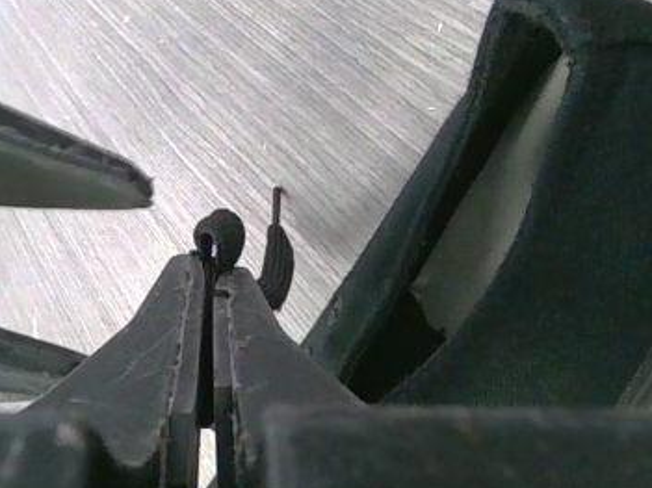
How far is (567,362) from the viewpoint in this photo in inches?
6.68

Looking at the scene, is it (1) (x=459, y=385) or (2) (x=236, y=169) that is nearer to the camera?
(1) (x=459, y=385)

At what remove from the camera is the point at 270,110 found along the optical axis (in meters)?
0.299

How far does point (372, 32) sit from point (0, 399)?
0.162 meters

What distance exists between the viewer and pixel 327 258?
0.276 metres

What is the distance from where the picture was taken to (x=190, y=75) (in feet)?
1.106

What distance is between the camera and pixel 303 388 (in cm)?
8.9

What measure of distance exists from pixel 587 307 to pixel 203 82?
21.0 cm

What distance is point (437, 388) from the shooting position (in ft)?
0.558

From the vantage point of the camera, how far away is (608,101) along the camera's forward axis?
0.139 meters

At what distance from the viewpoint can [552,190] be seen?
0.148 meters

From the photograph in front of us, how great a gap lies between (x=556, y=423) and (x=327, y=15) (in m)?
0.257

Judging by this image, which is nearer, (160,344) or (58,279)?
(160,344)

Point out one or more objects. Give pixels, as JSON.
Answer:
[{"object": "lace", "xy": [218, 236]}]

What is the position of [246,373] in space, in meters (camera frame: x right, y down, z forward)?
(-0.009, 0.014, 0.091)

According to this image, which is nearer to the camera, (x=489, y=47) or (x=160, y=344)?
(x=160, y=344)

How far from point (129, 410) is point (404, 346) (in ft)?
0.362

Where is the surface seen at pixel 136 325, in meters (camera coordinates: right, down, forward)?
(-0.026, 0.011, 0.106)
